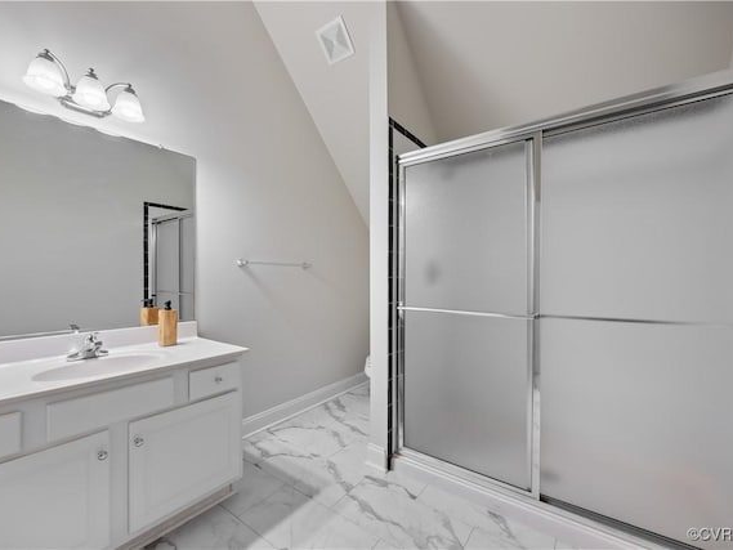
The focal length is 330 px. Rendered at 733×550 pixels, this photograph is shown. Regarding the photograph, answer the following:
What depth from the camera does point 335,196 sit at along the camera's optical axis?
9.87ft

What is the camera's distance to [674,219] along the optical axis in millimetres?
1270

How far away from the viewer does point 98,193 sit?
1.60 metres

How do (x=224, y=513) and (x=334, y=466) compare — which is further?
(x=334, y=466)

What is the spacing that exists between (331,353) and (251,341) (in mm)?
923

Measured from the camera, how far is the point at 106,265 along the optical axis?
1.63 metres

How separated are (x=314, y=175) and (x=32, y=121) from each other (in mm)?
1726

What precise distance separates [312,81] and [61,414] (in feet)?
8.09

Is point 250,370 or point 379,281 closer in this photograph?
point 379,281

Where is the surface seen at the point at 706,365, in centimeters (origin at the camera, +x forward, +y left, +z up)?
(123, -122, -32)

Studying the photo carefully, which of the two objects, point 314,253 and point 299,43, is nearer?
point 299,43

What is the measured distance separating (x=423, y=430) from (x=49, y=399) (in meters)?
1.67

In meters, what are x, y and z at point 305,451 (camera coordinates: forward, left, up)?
(2.13, 0.39, -1.14)

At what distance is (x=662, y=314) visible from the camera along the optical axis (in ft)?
4.24

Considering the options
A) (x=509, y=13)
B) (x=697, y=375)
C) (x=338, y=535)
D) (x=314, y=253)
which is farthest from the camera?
(x=314, y=253)

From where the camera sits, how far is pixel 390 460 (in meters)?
1.95

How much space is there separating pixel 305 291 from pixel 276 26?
6.33 ft

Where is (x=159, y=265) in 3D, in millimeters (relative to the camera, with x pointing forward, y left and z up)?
(1838, 1178, 50)

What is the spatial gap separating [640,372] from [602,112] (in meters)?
1.04

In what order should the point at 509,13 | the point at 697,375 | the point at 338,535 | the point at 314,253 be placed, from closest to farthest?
the point at 697,375 < the point at 338,535 < the point at 509,13 < the point at 314,253

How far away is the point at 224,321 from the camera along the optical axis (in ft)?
7.07

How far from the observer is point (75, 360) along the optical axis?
139 cm

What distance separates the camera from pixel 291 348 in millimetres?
2644
